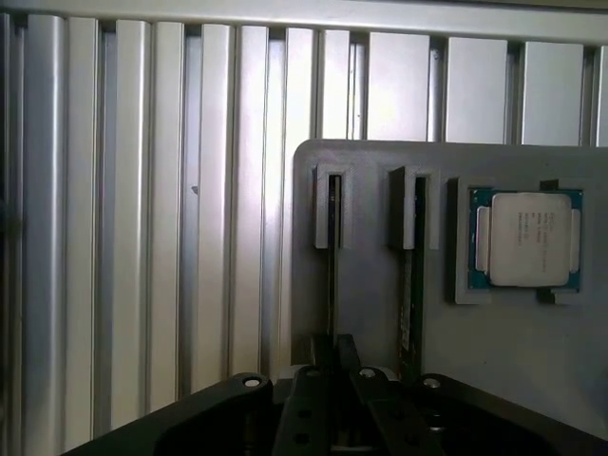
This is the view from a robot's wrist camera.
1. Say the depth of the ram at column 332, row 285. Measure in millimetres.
171 mm
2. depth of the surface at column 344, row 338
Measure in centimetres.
14.6 cm
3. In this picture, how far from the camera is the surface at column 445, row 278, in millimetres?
178 mm
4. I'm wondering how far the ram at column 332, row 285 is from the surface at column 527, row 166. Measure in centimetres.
11.1 cm
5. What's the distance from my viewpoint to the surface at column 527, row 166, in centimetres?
18.0 cm
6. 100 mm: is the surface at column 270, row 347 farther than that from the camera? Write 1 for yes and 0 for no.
1
